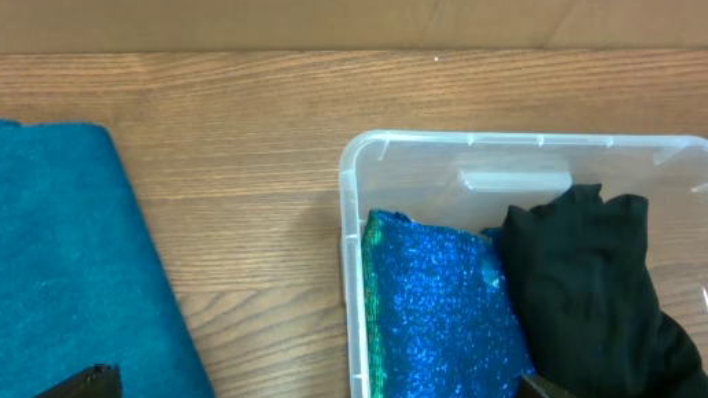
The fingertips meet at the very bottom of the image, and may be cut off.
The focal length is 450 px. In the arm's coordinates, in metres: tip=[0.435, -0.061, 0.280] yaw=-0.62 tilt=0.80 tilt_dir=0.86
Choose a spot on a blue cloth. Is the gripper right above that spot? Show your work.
Blue cloth: at (25, 294)
Where the gripper would land: (279, 392)
Offset right in the image ~ -0.186 m
Offset up in the image ~ 0.064 m
Image right, in the arm's axes = (cos(yaw), sin(yaw)) = (cos(-0.62), sin(-0.62)) = (0.814, -0.581)
Image up, in the arm's axes = (-sin(yaw), cos(yaw)) = (0.581, 0.814)
Move = offset right * image right + offset up * image up = -0.186 * (0.814, -0.581) + 0.064 * (0.581, 0.814) = (-0.114, 0.160) m
New position = tip + move = (0.435, -0.061) + (-0.114, 0.160) = (0.321, 0.099) m
Length of the move = sqrt((-0.114)**2 + 0.160**2) = 0.196 m
Lined up (within 0.02 m)? 0.196 >= 0.02, so no
